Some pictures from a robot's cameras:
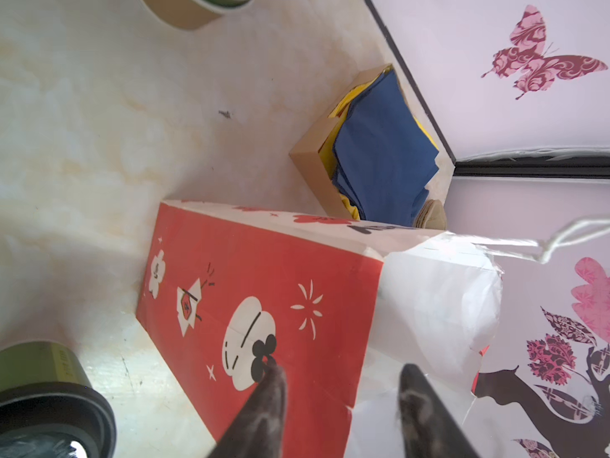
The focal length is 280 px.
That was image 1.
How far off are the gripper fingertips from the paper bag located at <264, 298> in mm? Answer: 60 mm
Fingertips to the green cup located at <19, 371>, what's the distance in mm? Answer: 217 mm
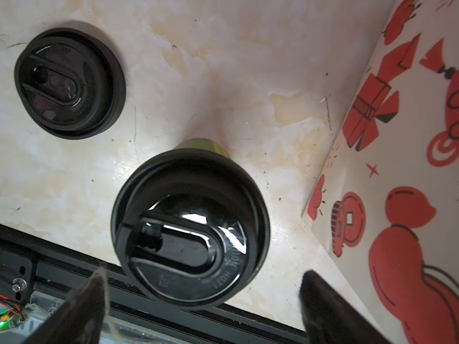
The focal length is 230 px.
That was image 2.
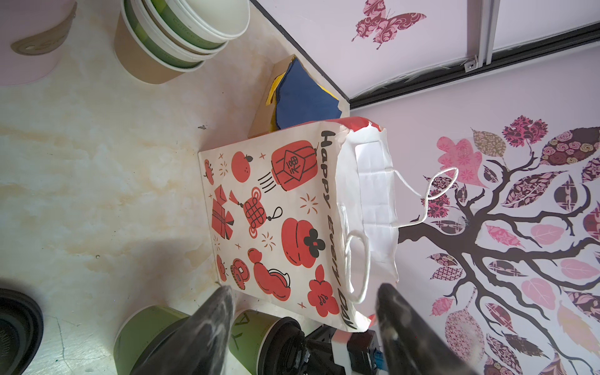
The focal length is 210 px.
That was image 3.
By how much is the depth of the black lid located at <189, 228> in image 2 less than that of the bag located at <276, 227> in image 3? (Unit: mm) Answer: 143 mm
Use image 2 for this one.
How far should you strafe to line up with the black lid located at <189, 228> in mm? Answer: Left by 6 mm
